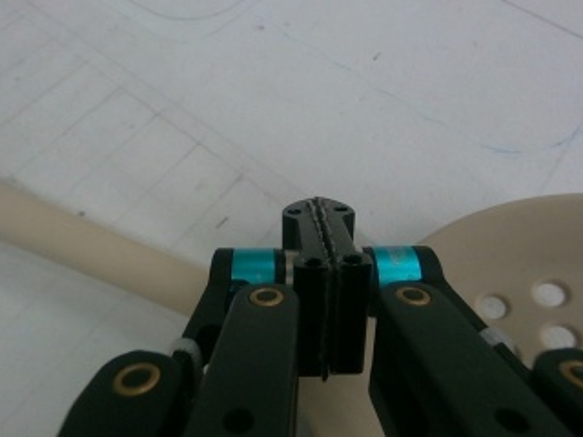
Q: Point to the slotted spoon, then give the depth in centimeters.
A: 580,274, 9.9 centimeters
